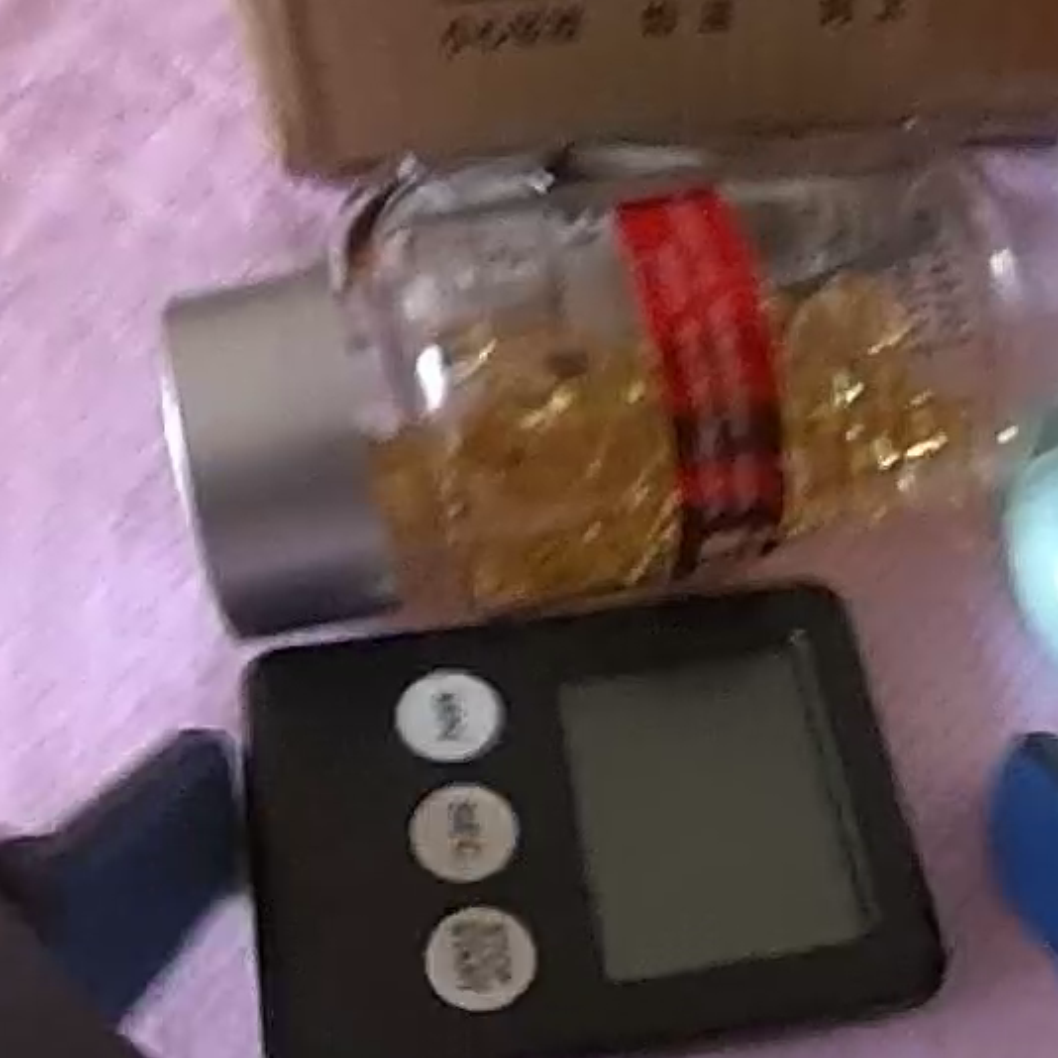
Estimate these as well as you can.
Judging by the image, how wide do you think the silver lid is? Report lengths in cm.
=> 2.0cm
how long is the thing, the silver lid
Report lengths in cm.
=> 3.7cm
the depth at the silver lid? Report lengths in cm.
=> 14.3cm
